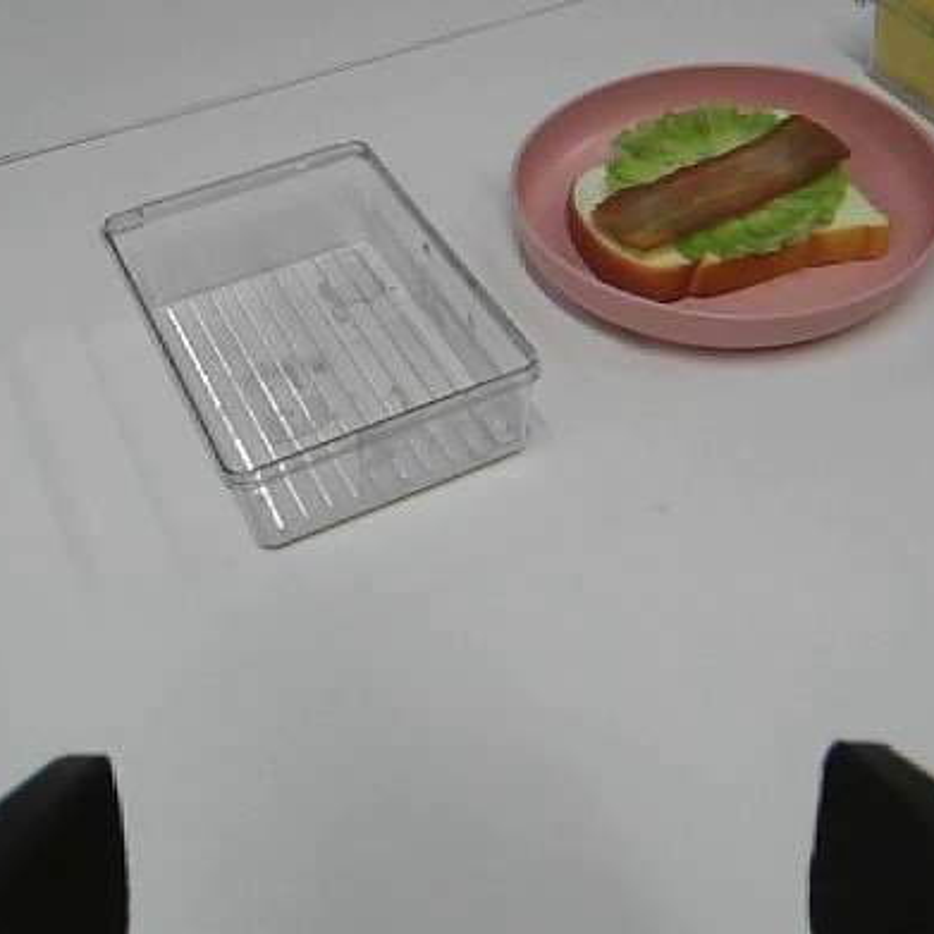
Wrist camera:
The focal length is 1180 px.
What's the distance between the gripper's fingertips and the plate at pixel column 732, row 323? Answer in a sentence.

The separation between the fingertips and the plate at pixel column 732, row 323 measures 42.7cm.

